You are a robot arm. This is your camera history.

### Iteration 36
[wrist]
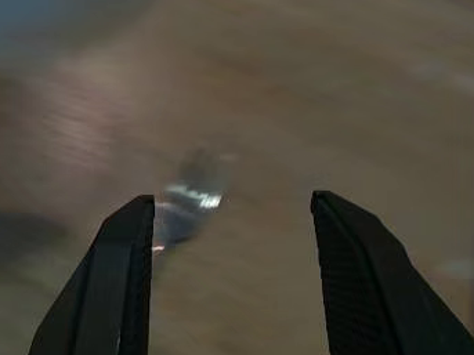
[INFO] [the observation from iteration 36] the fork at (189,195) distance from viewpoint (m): 0.281

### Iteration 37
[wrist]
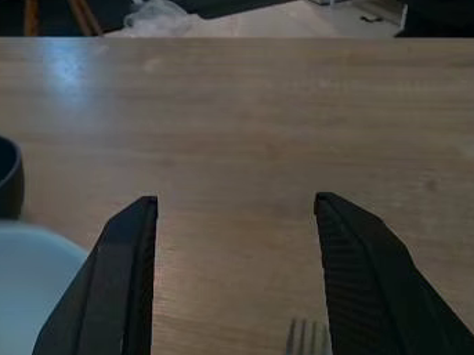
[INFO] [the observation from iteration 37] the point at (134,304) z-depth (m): 0.074
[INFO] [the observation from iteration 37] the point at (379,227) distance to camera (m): 0.095
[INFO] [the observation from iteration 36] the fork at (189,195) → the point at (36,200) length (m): 0.074
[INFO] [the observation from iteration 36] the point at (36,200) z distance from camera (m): 0.254
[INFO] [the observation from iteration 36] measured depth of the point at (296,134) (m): 0.335
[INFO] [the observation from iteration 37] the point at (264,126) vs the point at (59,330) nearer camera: point at (59,330)
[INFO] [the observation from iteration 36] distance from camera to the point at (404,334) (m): 0.074
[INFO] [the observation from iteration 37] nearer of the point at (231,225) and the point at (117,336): point at (117,336)
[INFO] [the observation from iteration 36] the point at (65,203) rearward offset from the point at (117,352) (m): 0.189
